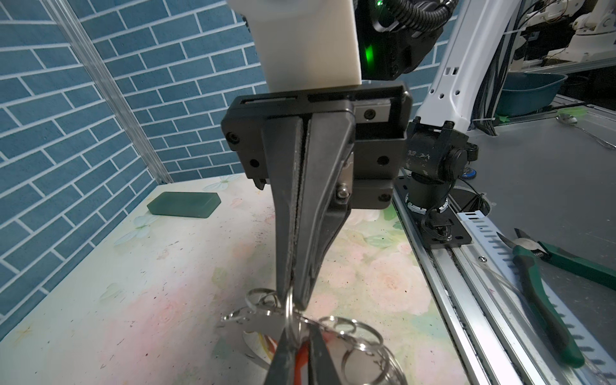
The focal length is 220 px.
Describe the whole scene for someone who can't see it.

A dark robot gripper reaches down over a pale, paint-stained tabletop, with shiny metal loops at its fingertips. A blue brick-patterned wall stands behind the table, and a dark green block lies near it. On the right are metal rails, a white robot arm, a green-handled hand tool and a grey surface with a bin farther back.

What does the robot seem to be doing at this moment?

Gripping a looped, shiny metal item

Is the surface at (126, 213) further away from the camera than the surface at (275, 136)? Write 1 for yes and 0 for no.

1

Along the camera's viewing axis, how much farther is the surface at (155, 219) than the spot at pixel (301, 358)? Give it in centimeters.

48.3 cm

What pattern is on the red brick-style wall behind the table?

The brick-style wall is blue, with pale lines between the bricks.

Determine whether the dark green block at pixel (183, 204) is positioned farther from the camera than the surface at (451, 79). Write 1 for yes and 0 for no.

1

